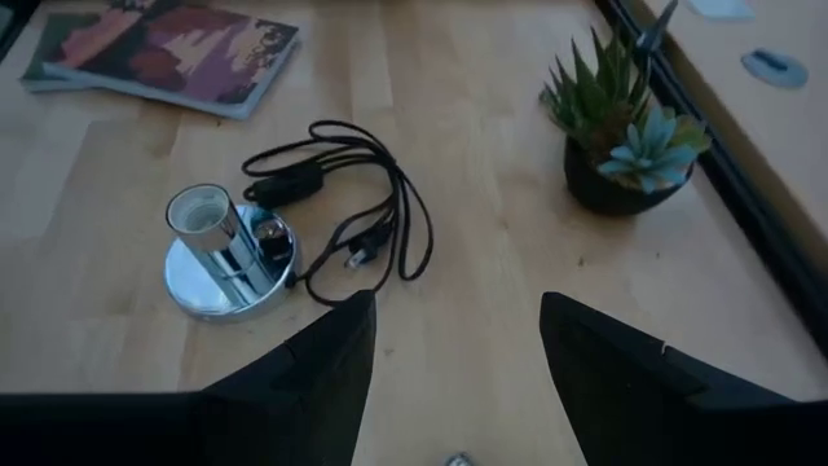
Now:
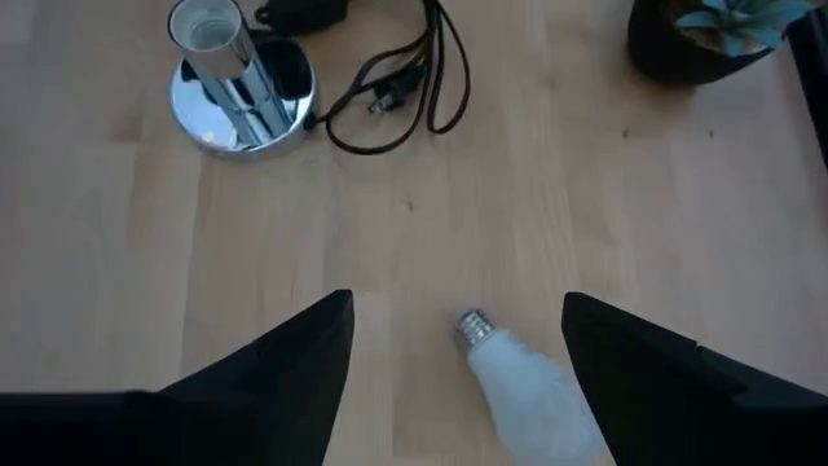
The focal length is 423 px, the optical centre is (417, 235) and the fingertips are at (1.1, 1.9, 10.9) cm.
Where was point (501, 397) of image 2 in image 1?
out of view
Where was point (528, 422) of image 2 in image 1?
out of view
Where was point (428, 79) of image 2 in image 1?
[397, 232]
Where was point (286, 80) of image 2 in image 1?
[268, 246]
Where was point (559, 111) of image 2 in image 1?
[517, 249]
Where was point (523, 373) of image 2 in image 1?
out of view
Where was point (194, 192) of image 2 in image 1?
[179, 357]
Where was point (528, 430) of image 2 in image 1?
out of view
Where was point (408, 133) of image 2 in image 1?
[382, 282]
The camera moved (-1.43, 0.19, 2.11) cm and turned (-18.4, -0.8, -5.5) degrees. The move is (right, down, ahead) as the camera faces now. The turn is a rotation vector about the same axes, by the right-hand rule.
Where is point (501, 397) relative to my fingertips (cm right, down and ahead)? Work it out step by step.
In image 1: out of view, so can't triangulate
Depth ≈ 22.8 cm
Right of the camera = (x - centre x) · depth / focal length = (501 - 417) · 22.8 / 423 = 4.5 cm
Down from the camera = (y - centre y) · depth / focal length = (397 - 235) · 22.8 / 423 = 8.7 cm
From the fingertips = (right, down, depth) - fingertips = (4.5, 8.7, 22.8) - (1.1, 1.9, 10.9) = (3.4, 6.8, 11.9) cm
Between the fingers? no
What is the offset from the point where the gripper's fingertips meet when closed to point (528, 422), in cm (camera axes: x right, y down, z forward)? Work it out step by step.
In image 1: out of view, so can't triangulate
Depth ≈ 21.5 cm
Right of the camera = (x - centre x) · depth / focal length = (528 - 417) · 21.5 / 423 = 5.6 cm
Down from the camera = (y - centre y) · depth / focal length = (422 - 235) · 21.5 / 423 = 9.5 cm
From the fingertips = (right, down, depth) - fingertips = (5.6, 9.5, 21.5) - (1.1, 1.9, 10.9) = (4.5, 7.6, 10.6) cm
Between the fingers? no
